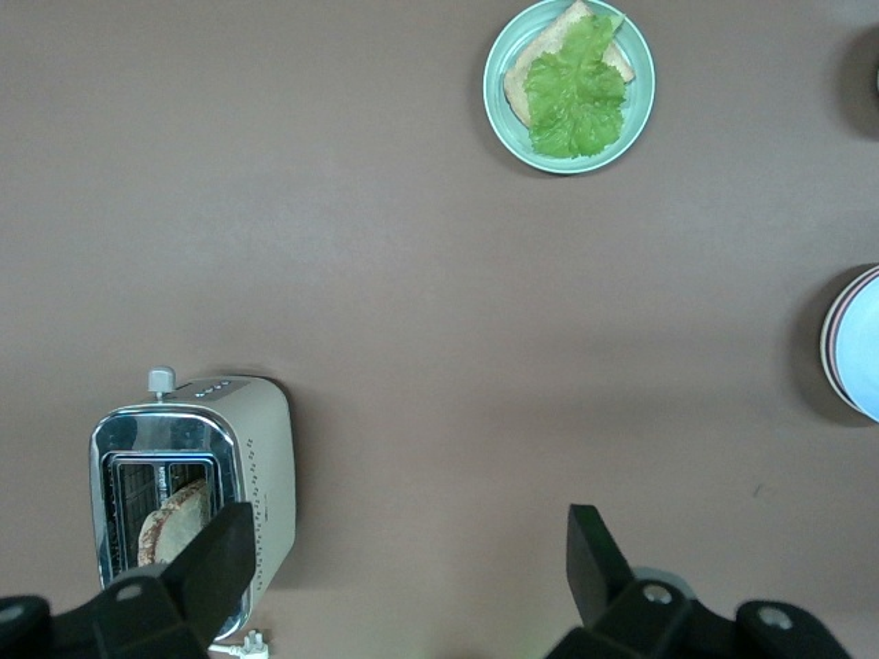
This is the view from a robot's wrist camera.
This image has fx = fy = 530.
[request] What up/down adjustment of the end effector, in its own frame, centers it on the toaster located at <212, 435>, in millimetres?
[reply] The gripper should go 66 millimetres down.
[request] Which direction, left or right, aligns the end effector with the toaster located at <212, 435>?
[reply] Left, judging by the image.
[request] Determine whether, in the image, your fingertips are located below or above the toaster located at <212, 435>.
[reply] In the image, the fingertips are below the toaster located at <212, 435>.
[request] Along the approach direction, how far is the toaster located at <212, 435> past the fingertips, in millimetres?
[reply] Around 345 millimetres to go.
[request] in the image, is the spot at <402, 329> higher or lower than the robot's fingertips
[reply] In the image, the spot at <402, 329> appears higher than the robot's fingertips.
